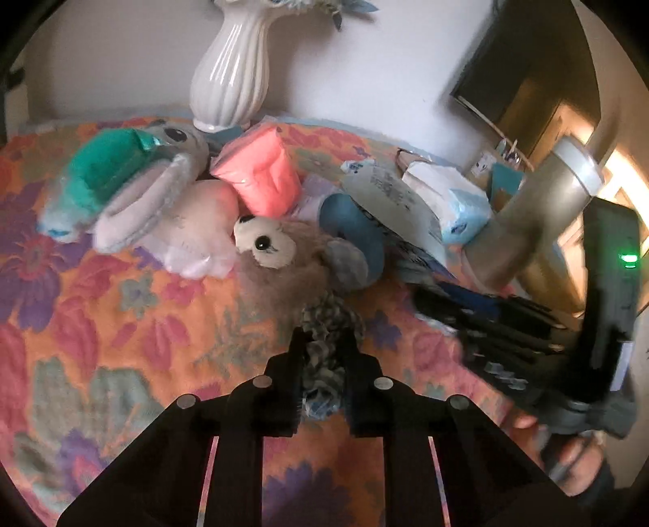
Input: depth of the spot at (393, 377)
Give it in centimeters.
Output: 14.4 centimeters
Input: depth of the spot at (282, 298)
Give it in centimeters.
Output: 9.7 centimeters
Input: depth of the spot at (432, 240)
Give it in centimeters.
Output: 13.7 centimeters
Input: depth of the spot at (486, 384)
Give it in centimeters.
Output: 16.4 centimeters
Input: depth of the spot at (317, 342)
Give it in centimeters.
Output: 10.7 centimeters
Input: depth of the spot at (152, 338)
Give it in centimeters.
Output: 10.6 centimeters
